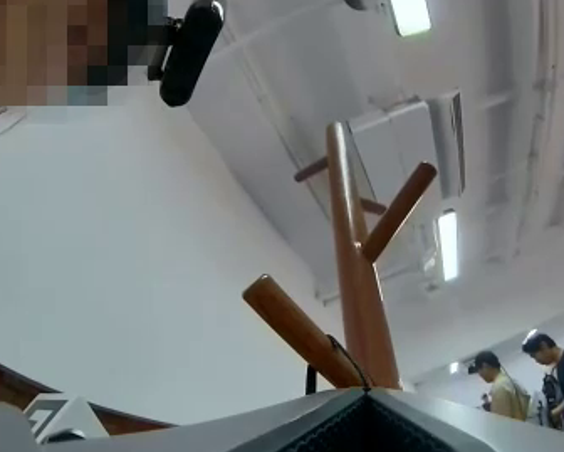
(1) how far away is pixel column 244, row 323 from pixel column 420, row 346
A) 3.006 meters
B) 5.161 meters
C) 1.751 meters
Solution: A
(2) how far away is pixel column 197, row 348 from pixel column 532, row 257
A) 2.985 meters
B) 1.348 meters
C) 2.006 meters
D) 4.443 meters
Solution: D
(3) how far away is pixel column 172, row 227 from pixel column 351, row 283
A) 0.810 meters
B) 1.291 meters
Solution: B
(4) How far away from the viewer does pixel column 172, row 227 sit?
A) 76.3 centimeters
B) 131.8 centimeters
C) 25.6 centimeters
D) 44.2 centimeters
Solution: B
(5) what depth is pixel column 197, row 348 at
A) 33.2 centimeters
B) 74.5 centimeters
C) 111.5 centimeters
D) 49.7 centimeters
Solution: C
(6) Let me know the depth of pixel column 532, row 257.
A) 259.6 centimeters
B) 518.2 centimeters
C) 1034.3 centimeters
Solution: A
